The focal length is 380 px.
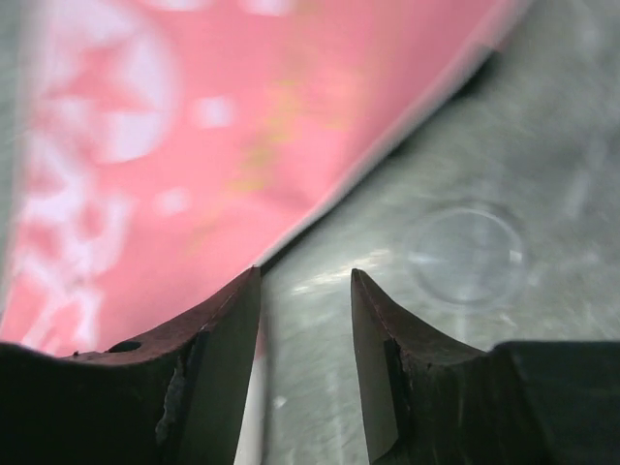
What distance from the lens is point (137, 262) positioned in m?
0.264

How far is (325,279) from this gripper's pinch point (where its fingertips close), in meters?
0.113

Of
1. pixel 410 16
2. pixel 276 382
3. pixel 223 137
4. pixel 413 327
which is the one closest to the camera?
pixel 413 327

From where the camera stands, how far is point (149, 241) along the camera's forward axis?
0.254 m

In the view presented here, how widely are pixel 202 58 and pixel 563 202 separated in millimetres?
210

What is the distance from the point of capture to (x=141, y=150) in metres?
0.234

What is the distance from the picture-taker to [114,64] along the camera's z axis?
220mm

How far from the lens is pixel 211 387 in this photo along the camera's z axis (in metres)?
0.086

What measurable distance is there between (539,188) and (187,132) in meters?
0.200

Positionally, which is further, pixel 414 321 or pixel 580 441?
pixel 414 321

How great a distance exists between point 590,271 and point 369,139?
144mm

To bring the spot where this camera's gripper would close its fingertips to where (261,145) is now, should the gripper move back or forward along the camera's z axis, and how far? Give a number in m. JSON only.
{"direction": "forward", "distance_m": 0.062}

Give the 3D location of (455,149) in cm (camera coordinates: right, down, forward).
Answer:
(7.7, -4.5, 21.2)

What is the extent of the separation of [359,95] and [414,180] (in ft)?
0.206

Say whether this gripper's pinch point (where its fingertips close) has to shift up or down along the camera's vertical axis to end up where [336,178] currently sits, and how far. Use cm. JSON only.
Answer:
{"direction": "up", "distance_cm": 4.6}

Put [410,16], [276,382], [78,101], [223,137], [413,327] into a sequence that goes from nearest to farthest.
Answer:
[413,327]
[410,16]
[223,137]
[78,101]
[276,382]

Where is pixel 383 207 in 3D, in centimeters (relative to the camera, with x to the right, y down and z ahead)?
(4.0, -1.4, 23.4)

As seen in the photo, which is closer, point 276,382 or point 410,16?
point 410,16

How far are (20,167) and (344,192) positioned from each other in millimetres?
281

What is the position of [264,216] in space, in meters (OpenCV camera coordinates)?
(-0.030, -0.008, 0.222)

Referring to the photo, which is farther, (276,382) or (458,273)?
(276,382)

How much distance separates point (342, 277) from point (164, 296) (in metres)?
0.126

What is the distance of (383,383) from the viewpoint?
0.075 metres

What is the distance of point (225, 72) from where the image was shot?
0.205 m

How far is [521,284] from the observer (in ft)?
0.728

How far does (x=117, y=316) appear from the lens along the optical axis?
29.2 centimetres

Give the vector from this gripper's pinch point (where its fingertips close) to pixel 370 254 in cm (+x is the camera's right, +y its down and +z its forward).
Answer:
(3.9, -0.3, 9.6)
